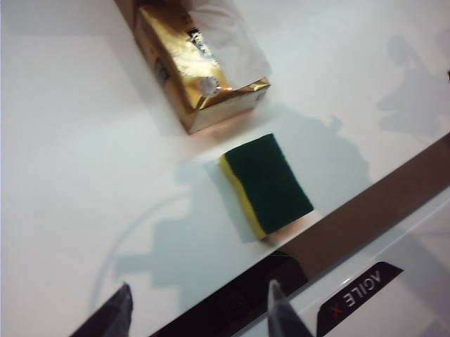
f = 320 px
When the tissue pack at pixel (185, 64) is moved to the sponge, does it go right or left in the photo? Right
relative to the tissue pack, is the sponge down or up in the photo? Down
